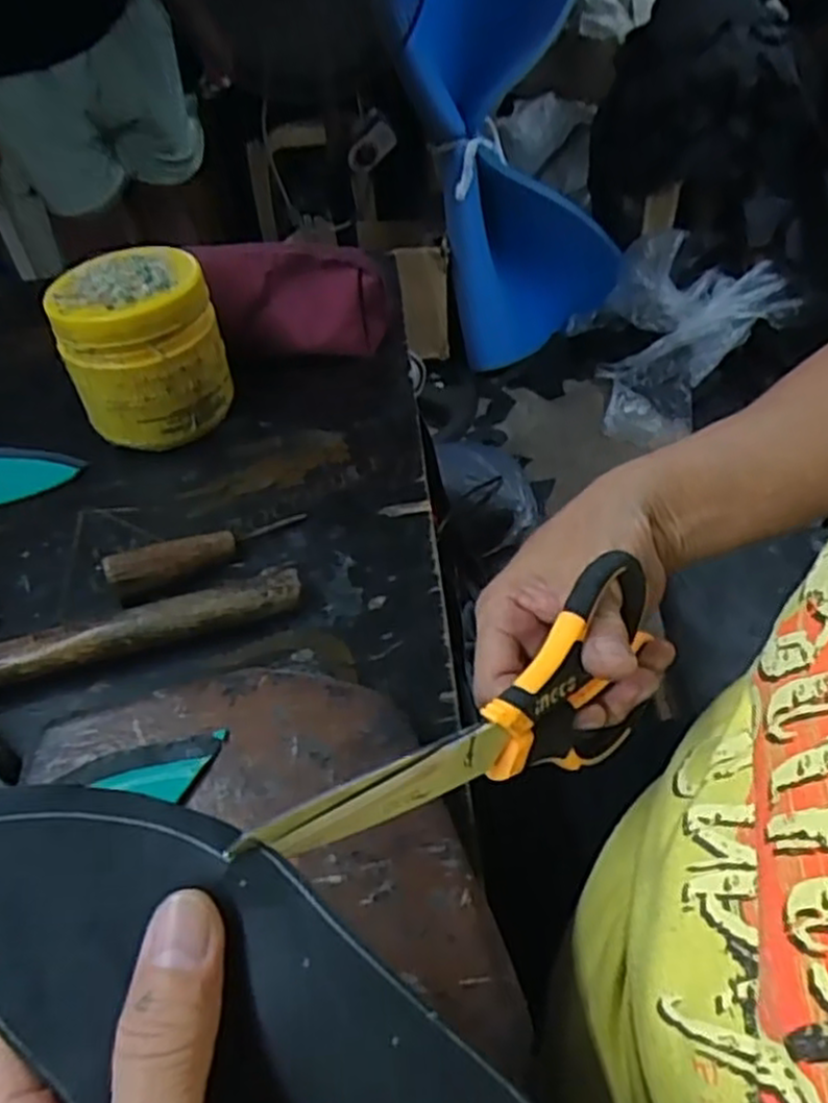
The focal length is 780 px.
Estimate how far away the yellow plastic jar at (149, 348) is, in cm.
50.9
